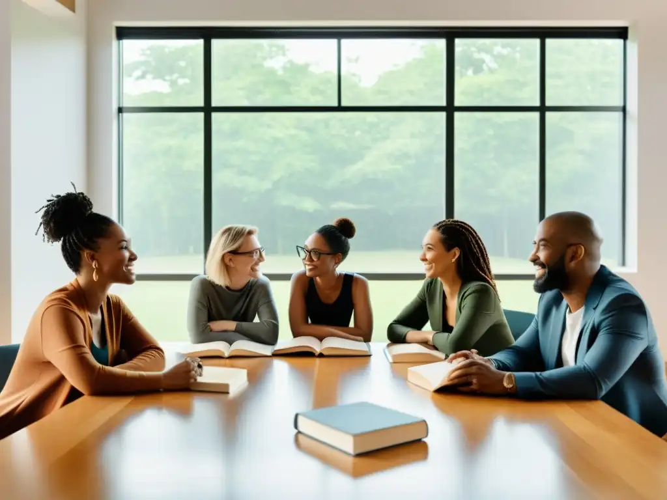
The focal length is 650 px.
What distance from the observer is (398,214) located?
6.05m

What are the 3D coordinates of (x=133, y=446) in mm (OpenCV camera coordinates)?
(-477, 470, 1559)

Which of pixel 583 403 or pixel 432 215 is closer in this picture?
pixel 583 403

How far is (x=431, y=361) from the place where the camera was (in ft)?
8.71

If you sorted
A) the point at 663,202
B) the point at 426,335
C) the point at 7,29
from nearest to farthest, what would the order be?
the point at 426,335
the point at 7,29
the point at 663,202

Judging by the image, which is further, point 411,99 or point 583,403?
point 411,99

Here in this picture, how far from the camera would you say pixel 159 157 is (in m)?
6.02

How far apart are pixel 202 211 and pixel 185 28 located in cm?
164

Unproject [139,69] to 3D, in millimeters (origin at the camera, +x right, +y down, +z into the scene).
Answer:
(-1759, -1634, 5934)

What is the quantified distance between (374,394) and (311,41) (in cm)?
447

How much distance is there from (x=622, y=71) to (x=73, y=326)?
17.9 feet

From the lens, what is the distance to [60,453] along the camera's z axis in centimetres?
150

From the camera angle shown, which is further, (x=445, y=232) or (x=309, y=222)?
(x=309, y=222)

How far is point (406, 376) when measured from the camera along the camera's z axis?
2.36 m

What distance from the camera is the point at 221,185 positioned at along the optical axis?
603 cm

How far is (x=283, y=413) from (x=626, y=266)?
16.2 feet

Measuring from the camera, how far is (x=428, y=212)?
6047 millimetres

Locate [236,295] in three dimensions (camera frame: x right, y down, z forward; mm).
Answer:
(-486, 229, 3266)

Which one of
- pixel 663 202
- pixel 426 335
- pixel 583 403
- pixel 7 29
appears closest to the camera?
pixel 583 403

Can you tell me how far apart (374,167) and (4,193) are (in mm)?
3083

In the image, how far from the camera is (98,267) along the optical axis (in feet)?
7.73

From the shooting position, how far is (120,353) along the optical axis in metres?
2.53

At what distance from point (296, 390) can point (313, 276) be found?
1.22 meters
